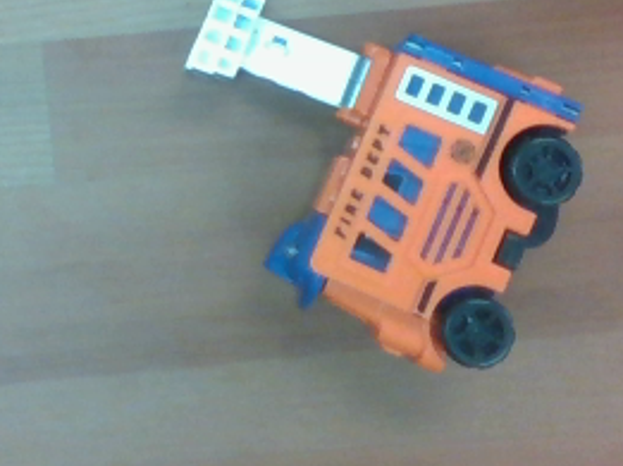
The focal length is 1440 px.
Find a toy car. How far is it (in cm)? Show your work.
Position in the image: (457, 168)
Edges: (306, 305), (419, 36)
Size in pixels = sqrt((419 - 306)^2 + (305 - 36)^2) = 292 px
True size: about 7.1 cm
Depth = focal length * true size / size in pixels = 1440 * 7.1 / 292 = 35.0 cm
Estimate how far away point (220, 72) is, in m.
0.371
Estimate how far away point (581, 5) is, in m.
0.383
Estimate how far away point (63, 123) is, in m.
0.387
